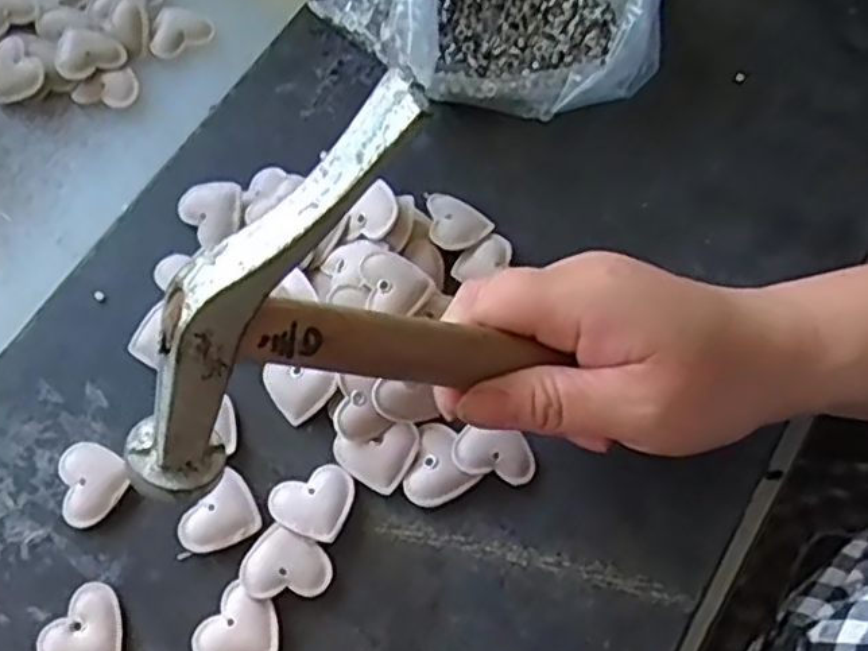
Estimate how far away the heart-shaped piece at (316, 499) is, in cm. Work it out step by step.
Endpoints: (267, 502), (353, 502)
Actual size: about 3.4 cm
Size in pixels = 353 - 267 = 86 px
Focal length: about 820 px
Distance = focal length * actual size / size in pixels = 820 * 3.4 / 86 = 32.4 cm
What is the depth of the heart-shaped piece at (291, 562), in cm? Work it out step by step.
Endpoints: (240, 567), (332, 567)
Actual size: about 3.6 cm
Size in pixels = 332 - 240 = 92 px
Distance = focal length * actual size / size in pixels = 820 * 3.6 / 92 = 32.1 cm
